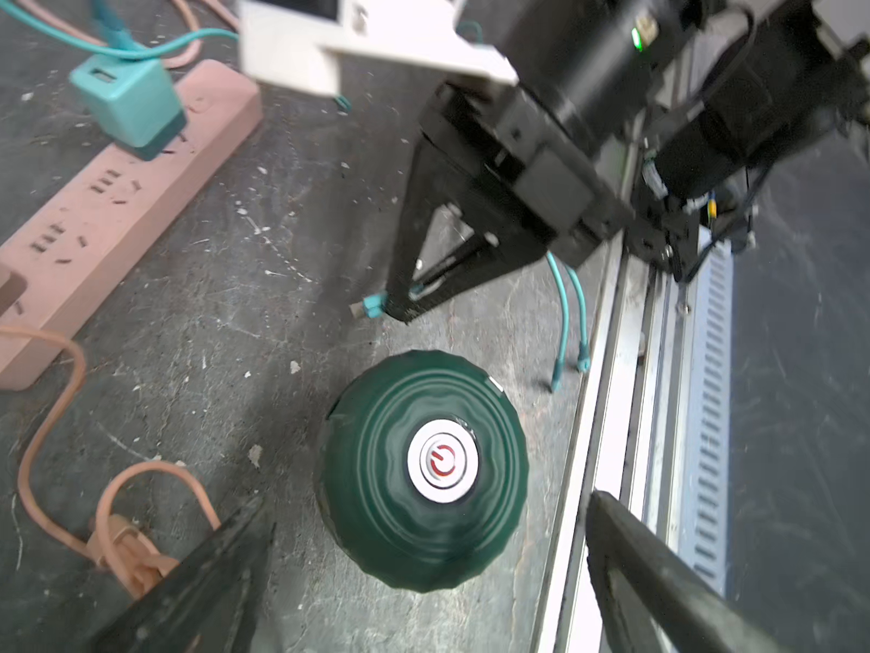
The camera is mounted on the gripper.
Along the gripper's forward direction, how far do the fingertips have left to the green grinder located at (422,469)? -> 25 millimetres
